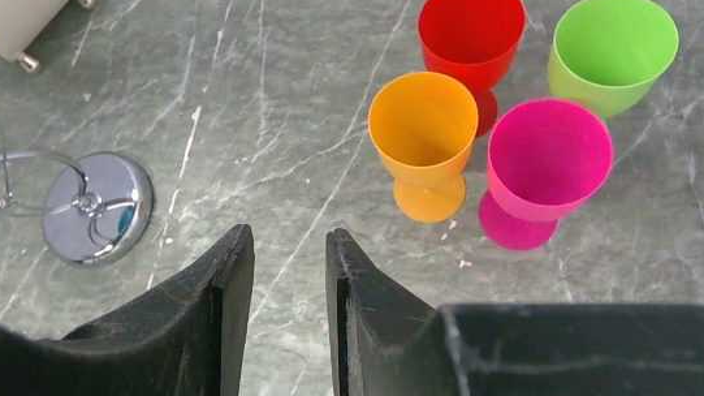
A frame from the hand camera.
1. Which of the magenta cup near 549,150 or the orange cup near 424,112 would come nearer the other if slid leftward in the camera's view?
the magenta cup
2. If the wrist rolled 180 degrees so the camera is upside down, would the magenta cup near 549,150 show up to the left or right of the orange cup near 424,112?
left
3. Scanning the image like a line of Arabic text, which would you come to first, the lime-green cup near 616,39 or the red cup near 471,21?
the lime-green cup
